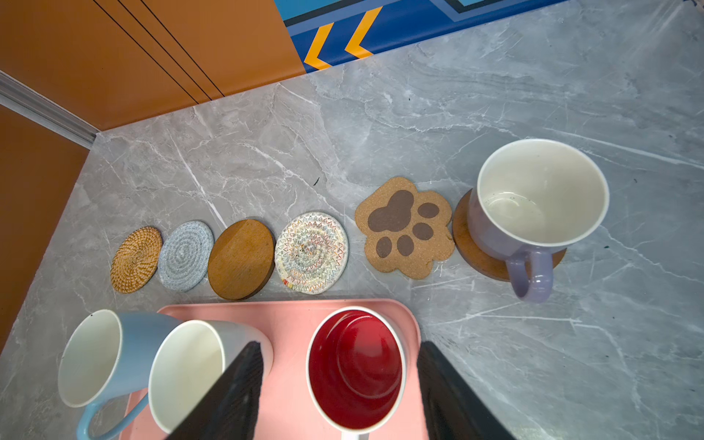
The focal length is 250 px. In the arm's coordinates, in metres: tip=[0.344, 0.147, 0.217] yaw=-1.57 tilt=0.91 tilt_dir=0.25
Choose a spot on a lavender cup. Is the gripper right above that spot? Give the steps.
Lavender cup: pixel (534, 213)
Where the gripper would land: (395, 336)
Error right in the picture ≈ 0.157 m
Error up in the picture ≈ 0.113 m
Picture right, in the arm's axes = (cos(yaw), sin(yaw)) = (cos(-1.57), sin(-1.57)) = (0.001, -1.000)
Picture up, in the arm's axes = (-sin(yaw), cos(yaw)) = (1.000, 0.001)
Move = error right * picture right + error up * picture up = 0.157 * (0.001, -1.000) + 0.113 * (1.000, 0.001) = (0.113, -0.157) m
New position = tip + move = (0.344, 0.147) + (0.113, -0.157) = (0.457, -0.010) m
Distance to move = sqrt(0.113^2 + (-0.157)^2) = 0.193 m
Lined up (within 0.02 m)? 0.193 >= 0.02, so no
